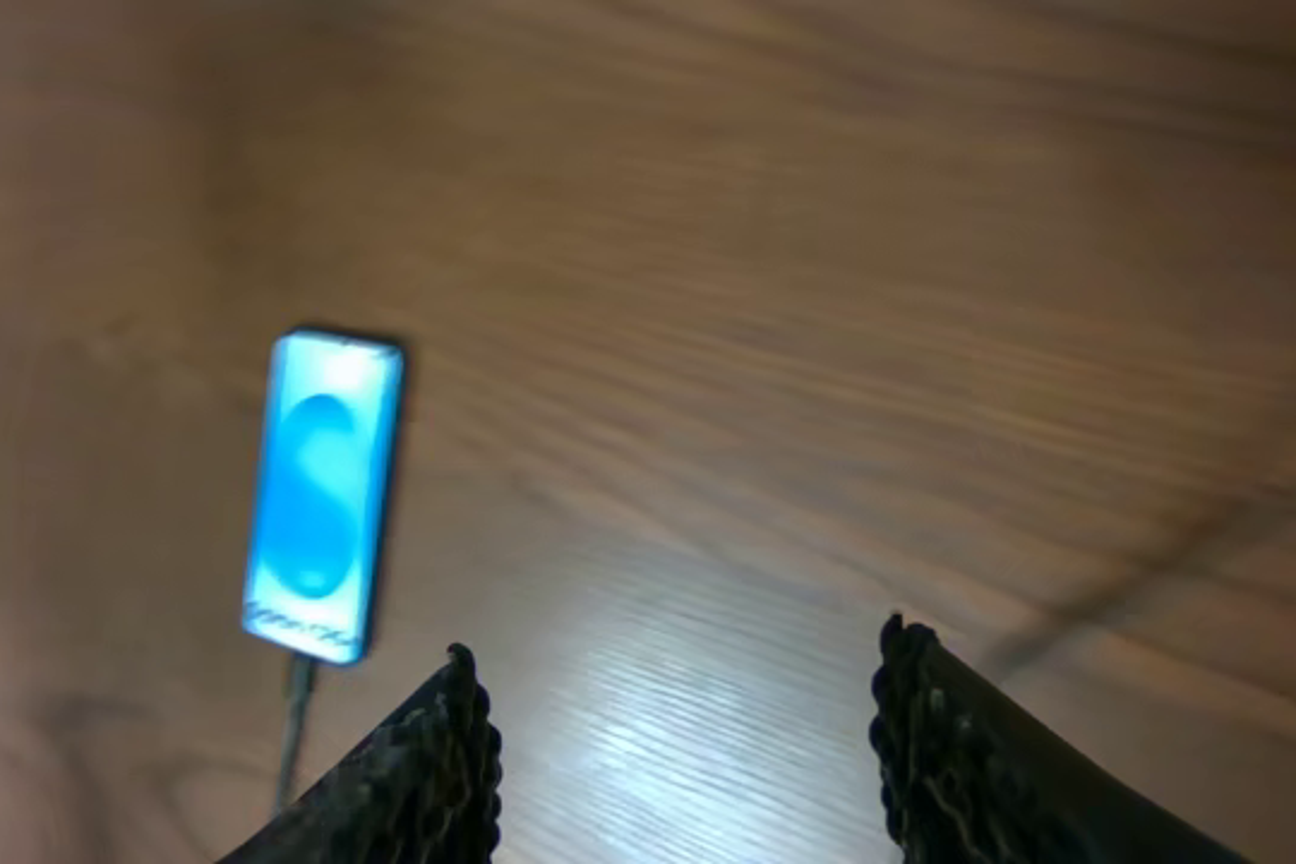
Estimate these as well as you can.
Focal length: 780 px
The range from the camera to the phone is 37.6 cm.
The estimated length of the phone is 15.9 cm.
